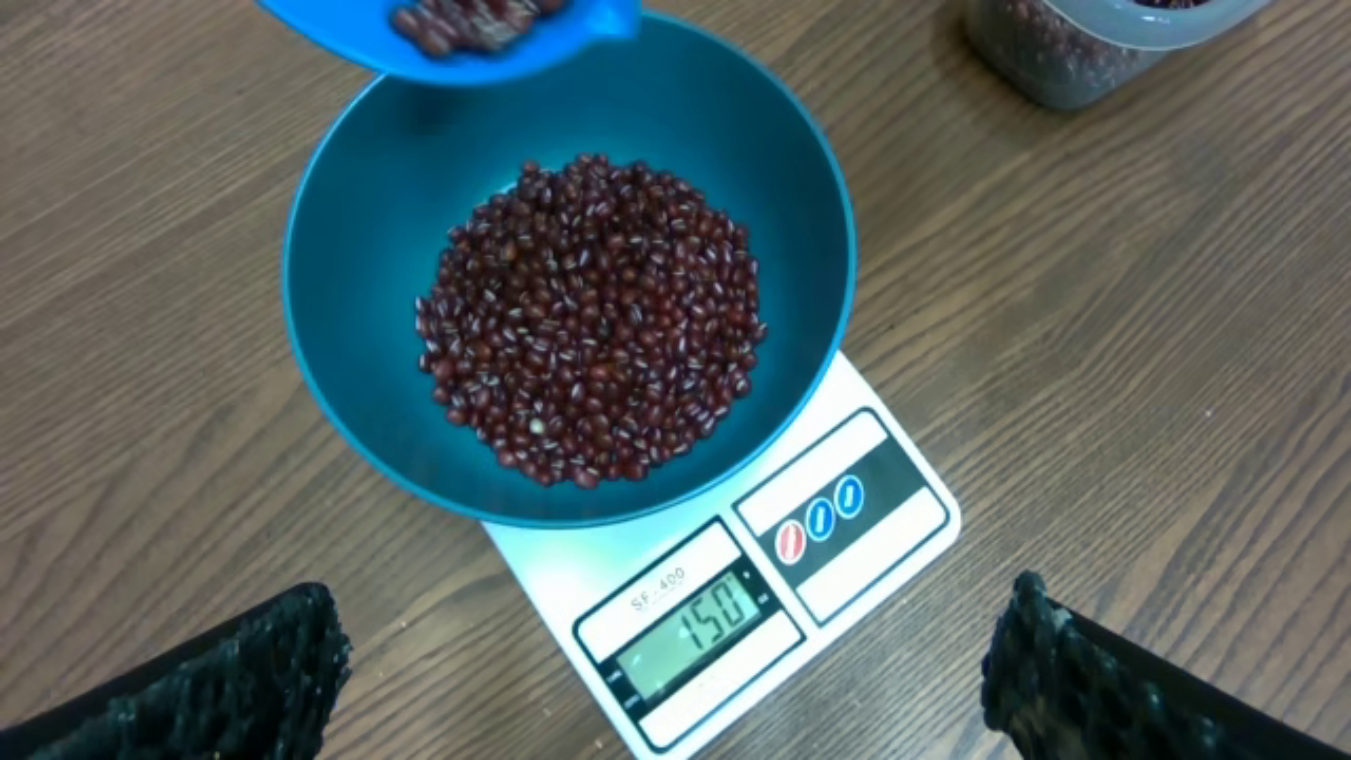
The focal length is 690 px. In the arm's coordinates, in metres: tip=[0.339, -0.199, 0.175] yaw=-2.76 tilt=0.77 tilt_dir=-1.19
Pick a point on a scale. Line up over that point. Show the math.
Scale: at (691, 598)
Going straight down, the gripper lands at: (672, 612)
Error right in the picture ≈ 0.008 m
Error up in the picture ≈ 0.006 m
Picture right, in the arm's axes = (cos(yaw), sin(yaw)) = (cos(-2.76), sin(-2.76)) = (-0.928, -0.372)
Picture up, in the arm's axes = (-sin(yaw), cos(yaw)) = (0.372, -0.928)
Move = error right * picture right + error up * picture up = 0.008 * (-0.928, -0.372) + 0.006 * (0.372, -0.928) = (-0.005, -0.009) m
New position = tip + move = (0.339, -0.199) + (-0.005, -0.009) = (0.334, -0.208) m
Length of the move = sqrt((-0.005)^2 + (-0.009)^2) = 0.010 m
Lined up already (within 0.02 m)? 0.010 < 0.02, so yes
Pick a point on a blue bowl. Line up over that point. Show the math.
Blue bowl: at (668, 102)
Going straight down, the gripper lands at: (672, 612)
Error right in the picture ≈ -0.002 m
Error up in the picture ≈ 0.177 m
Picture right, in the arm's axes = (cos(yaw), sin(yaw)) = (cos(-2.76), sin(-2.76)) = (-0.928, -0.372)
Picture up, in the arm's axes = (-sin(yaw), cos(yaw)) = (0.372, -0.928)
Move = error right * picture right + error up * picture up = -0.002 * (-0.928, -0.372) + 0.177 * (0.372, -0.928) = (0.068, -0.164) m
New position = tip + move = (0.339, -0.199) + (0.068, -0.164) = (0.407, -0.363) m
Length of the move = sqrt(0.068^2 + (-0.164)^2) = 0.178 m
Lined up already (within 0.02 m)? 0.178 >= 0.02, so no
